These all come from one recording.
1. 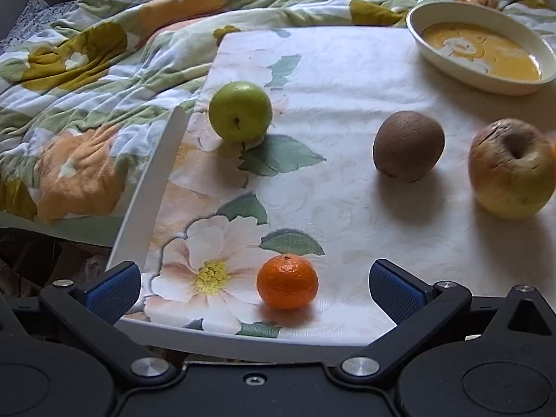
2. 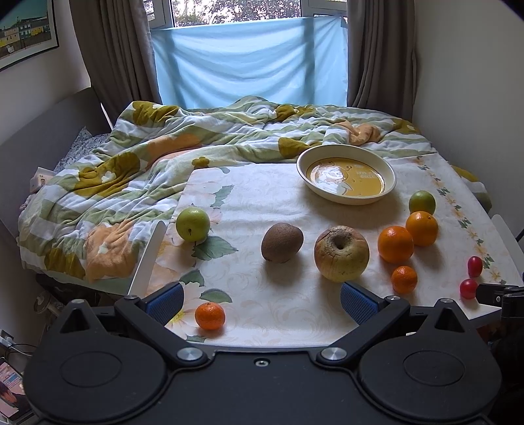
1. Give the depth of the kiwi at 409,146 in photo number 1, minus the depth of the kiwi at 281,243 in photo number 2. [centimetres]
-8.3 centimetres.
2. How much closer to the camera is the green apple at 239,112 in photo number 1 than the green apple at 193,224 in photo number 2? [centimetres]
7.0 centimetres.
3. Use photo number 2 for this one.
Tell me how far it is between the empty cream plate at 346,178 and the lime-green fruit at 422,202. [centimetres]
About 16.2 centimetres.
